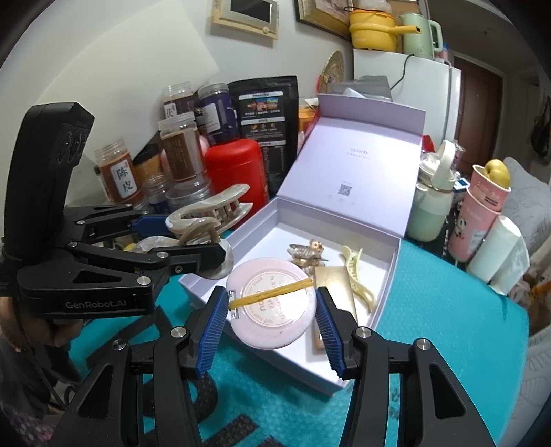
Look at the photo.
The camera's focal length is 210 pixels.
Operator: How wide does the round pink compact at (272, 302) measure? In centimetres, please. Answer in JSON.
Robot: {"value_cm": 4.6}
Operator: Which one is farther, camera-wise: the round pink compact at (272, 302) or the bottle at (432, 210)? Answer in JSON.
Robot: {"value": "bottle"}
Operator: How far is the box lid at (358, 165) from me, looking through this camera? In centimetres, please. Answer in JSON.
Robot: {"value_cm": 32.6}
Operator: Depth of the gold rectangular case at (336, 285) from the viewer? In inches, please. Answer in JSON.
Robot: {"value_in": 9.4}
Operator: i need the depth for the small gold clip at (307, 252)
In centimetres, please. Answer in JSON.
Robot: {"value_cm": 29.5}
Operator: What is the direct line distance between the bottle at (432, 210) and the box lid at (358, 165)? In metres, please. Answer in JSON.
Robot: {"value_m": 0.153}
